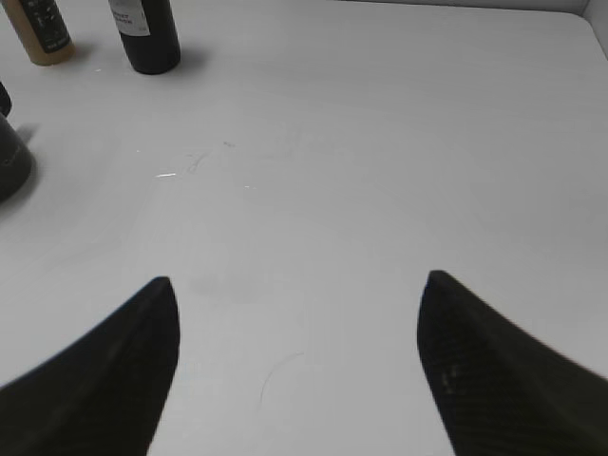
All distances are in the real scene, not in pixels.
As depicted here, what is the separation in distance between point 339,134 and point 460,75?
0.168m

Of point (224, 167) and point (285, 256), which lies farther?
point (224, 167)

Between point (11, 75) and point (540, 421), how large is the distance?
2.034 ft

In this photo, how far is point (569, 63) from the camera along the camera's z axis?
533 millimetres

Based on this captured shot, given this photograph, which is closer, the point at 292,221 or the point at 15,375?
the point at 15,375

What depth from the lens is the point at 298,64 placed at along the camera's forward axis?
21.30 inches

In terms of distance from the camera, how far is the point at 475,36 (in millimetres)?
570

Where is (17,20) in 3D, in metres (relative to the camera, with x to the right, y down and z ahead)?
(-0.307, -0.203, 0.500)

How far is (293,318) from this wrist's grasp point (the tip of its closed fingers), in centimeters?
22.5

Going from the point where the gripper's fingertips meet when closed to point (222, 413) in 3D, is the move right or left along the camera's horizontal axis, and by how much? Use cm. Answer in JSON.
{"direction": "left", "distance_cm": 5.2}

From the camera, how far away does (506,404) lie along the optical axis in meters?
0.078

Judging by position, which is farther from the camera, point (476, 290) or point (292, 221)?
point (292, 221)

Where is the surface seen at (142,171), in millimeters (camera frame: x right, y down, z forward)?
(-152, -37, 435)

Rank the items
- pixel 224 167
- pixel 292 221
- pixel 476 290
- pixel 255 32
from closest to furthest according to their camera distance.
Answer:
pixel 476 290 → pixel 292 221 → pixel 224 167 → pixel 255 32

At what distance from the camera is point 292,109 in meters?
0.489

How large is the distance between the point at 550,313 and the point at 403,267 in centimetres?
10.8

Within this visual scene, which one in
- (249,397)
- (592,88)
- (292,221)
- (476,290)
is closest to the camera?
(249,397)

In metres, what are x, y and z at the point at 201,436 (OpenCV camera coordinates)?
(-0.064, 0.140, 0.291)

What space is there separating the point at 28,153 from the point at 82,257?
0.443 feet

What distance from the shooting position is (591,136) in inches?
18.01

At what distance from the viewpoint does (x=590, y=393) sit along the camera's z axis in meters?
0.070

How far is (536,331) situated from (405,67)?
0.323m

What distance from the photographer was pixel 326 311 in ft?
1.125

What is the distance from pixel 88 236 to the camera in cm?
38.8

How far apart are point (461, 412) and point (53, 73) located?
574mm

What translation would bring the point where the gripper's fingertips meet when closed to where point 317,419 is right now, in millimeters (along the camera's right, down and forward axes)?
(9, 107, 176)

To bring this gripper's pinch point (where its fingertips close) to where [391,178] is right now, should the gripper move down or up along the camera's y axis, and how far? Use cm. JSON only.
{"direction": "up", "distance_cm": 5.5}
